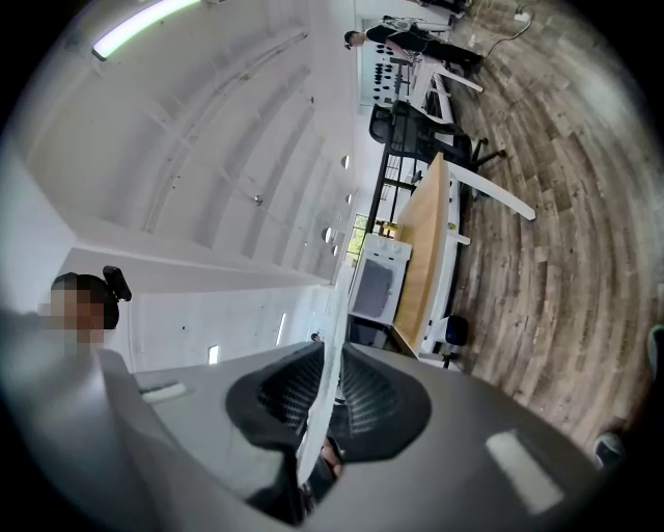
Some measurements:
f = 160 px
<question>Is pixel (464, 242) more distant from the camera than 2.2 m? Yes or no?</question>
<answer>no</answer>
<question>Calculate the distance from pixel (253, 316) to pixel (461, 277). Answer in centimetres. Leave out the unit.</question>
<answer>475.8</answer>
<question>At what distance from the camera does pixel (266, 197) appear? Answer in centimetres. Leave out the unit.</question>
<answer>319.2</answer>
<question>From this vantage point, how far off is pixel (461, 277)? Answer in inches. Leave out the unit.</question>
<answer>47.3</answer>
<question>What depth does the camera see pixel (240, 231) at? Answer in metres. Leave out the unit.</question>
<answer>2.791</answer>
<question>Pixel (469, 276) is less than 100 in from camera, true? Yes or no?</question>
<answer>yes</answer>
